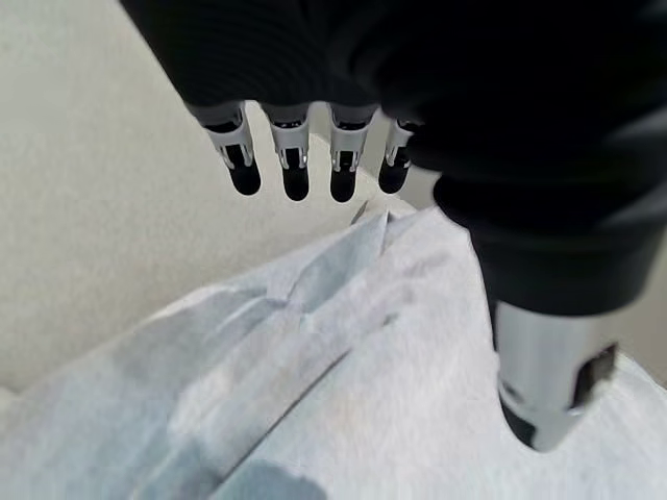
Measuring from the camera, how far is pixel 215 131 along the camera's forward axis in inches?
5.02

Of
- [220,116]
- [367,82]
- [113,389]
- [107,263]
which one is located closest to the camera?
[367,82]

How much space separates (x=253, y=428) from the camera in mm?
159

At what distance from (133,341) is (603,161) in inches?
7.95

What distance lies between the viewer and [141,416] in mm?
152

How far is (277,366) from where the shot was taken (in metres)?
0.179

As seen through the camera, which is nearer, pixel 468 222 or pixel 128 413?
pixel 468 222

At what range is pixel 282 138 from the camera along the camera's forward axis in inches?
6.13

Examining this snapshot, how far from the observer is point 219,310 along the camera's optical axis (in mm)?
194

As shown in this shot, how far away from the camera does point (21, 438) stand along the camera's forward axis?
0.137 meters

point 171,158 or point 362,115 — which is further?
point 171,158

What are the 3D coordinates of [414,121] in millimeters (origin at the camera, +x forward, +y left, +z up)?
(63, -14, 29)

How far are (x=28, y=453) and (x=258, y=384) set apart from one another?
3.79 inches

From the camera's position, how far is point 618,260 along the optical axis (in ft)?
0.188

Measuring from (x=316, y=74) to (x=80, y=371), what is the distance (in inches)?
6.96

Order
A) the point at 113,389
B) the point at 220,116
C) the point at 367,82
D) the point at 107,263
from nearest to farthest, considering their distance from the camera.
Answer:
the point at 367,82 → the point at 220,116 → the point at 113,389 → the point at 107,263

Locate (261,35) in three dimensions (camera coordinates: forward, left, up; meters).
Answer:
(0.063, 0.015, 0.045)

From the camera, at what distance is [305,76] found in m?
0.072

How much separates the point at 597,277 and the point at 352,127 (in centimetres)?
11.3

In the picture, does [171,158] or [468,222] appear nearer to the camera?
[468,222]

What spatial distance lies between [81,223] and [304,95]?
24.0cm

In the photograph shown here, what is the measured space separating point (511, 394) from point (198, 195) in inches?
10.96

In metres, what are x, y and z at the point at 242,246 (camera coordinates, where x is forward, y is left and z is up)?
(0.287, 0.087, 0.020)
